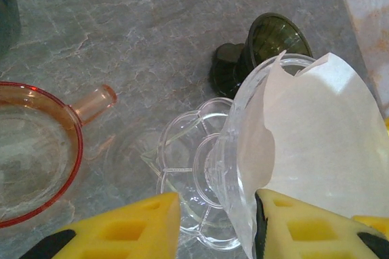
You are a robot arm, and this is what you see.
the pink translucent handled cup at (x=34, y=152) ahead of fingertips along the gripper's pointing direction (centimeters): 10.5
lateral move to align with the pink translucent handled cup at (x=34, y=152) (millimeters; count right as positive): -148
